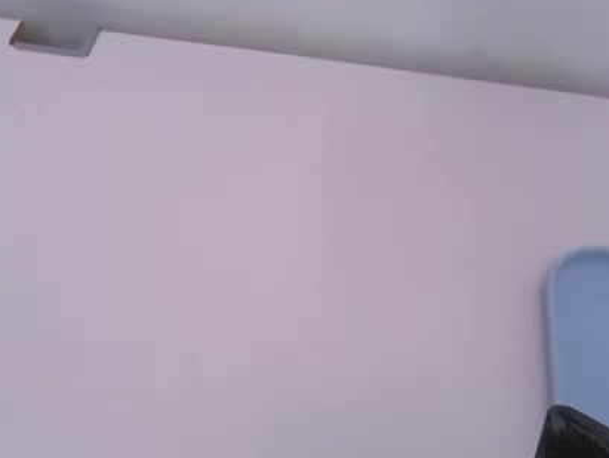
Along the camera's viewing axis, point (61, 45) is 43.6cm out.
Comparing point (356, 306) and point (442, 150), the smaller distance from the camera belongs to point (356, 306).
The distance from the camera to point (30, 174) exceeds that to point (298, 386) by 5.3cm.
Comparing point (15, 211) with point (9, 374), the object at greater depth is point (15, 211).
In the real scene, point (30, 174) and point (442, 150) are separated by 27.9cm, point to point.
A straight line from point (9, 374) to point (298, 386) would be 15.8cm long.
